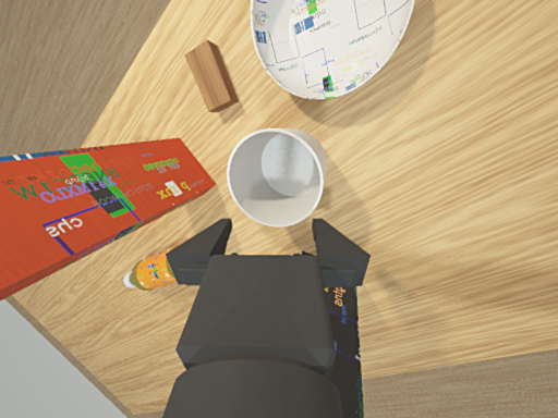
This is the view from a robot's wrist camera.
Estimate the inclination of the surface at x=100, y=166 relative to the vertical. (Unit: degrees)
around 0°
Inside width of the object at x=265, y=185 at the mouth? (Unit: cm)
around 8.5 cm
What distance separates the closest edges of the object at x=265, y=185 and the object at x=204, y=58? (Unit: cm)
around 5.3 cm
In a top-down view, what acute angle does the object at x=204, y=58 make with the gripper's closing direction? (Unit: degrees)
around 69°
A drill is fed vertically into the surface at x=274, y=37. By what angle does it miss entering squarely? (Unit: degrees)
around 37°
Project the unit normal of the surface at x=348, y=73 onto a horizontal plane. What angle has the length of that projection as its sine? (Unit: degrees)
around 32°
